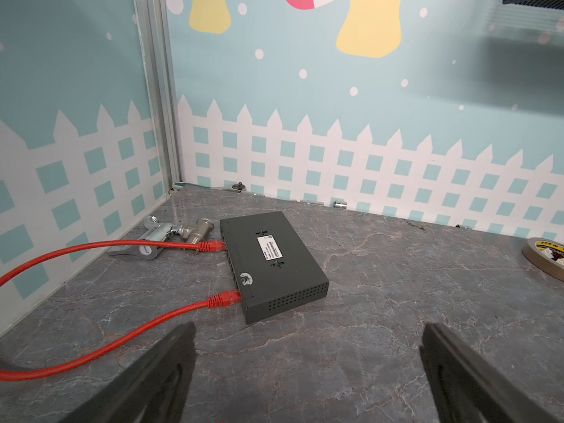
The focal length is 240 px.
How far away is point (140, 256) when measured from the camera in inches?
12.87

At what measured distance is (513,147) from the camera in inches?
16.09

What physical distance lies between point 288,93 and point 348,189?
8.57 inches

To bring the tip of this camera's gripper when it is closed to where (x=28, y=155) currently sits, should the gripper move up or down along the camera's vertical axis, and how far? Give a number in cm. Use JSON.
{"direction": "up", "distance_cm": 10.4}

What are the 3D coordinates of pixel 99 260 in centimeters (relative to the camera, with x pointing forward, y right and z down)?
(32.1, -22.4, 5.6)

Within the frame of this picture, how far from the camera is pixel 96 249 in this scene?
0.335m

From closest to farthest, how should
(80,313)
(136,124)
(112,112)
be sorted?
(80,313)
(112,112)
(136,124)

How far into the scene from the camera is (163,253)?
338 millimetres

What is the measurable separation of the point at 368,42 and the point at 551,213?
0.519 m

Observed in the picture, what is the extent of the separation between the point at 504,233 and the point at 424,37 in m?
0.433

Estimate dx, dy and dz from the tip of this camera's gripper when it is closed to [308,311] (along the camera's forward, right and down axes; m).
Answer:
(0.177, 0.023, 0.060)

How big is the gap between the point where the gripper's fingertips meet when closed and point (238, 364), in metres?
0.159

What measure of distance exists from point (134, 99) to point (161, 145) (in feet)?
0.293

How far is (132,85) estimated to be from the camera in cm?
40.1

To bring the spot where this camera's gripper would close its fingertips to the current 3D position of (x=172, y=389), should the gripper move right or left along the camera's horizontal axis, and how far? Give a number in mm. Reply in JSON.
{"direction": "left", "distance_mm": 48}

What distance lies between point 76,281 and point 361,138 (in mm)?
463

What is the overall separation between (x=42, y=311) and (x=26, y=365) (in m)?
0.056

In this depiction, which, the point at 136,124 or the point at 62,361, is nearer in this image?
the point at 62,361

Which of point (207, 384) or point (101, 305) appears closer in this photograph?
point (207, 384)

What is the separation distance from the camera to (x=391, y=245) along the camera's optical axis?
388mm

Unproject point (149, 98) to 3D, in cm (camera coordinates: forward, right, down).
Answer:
(44.1, -23.1, -18.8)

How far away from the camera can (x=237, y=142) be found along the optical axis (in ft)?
1.593

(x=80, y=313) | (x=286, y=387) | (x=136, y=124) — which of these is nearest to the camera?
(x=286, y=387)

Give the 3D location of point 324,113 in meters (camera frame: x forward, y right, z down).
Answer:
(0.435, 0.082, -0.173)

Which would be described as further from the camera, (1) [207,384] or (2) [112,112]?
(2) [112,112]

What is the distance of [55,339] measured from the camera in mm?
240

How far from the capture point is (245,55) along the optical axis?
41.2cm
